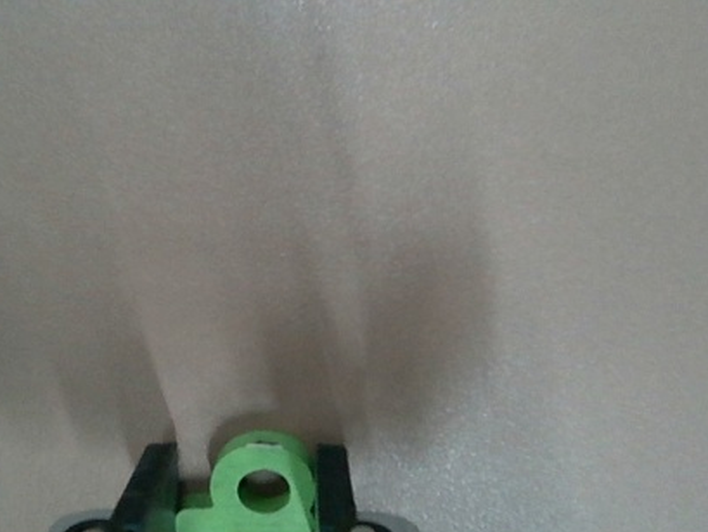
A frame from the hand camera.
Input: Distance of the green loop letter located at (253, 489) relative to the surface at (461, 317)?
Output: The real-world distance between the surface at (461, 317) and the green loop letter located at (253, 489) is approximately 6.3 cm.
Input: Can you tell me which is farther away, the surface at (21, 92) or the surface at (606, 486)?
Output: In terms of distance to the camera, between the surface at (21, 92) and the surface at (606, 486) the larger belongs to the surface at (606, 486).
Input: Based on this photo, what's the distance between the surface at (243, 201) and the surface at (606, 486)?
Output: The distance of the surface at (243, 201) from the surface at (606, 486) is about 10.6 cm.
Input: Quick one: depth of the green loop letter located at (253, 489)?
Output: By my estimate, the green loop letter located at (253, 489) is 15.7 cm from the camera.
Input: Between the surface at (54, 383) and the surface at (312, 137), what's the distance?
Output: The distance of the surface at (54, 383) from the surface at (312, 137) is about 8.3 cm.
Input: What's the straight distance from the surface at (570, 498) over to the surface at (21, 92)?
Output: In the real scene, the surface at (570, 498) and the surface at (21, 92) are separated by 15.5 cm, point to point.
